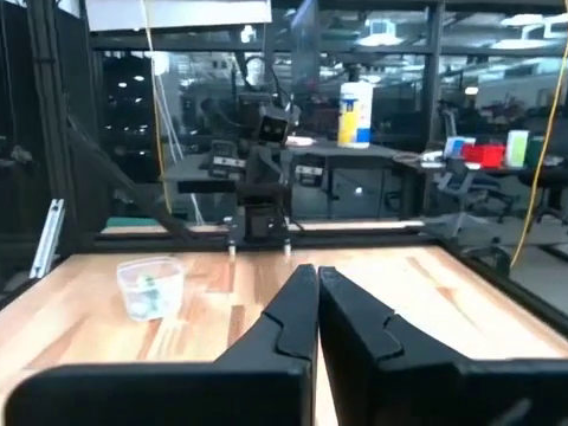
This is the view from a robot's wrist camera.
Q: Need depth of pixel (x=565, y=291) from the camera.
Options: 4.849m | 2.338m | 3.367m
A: 2.338m
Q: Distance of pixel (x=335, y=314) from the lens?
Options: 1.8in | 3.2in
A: 3.2in
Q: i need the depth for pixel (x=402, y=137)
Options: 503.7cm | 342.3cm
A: 342.3cm
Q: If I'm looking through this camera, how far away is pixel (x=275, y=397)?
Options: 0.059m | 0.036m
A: 0.036m
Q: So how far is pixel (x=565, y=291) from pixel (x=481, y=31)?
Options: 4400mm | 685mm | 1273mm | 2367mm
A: 2367mm
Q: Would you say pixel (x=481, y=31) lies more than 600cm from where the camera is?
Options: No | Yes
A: No
